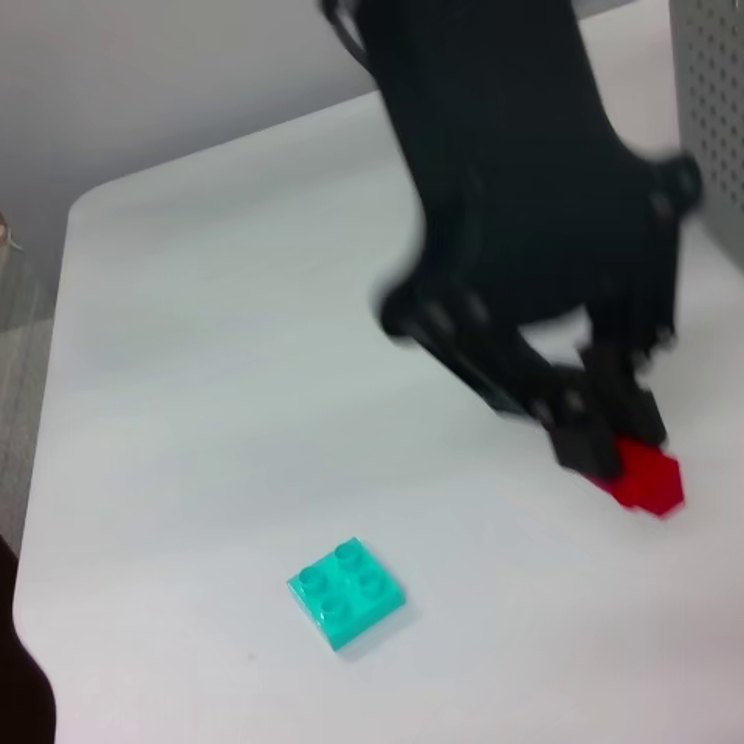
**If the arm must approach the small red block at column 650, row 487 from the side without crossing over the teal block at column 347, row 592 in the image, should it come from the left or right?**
right

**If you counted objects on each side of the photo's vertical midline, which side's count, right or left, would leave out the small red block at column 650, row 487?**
left

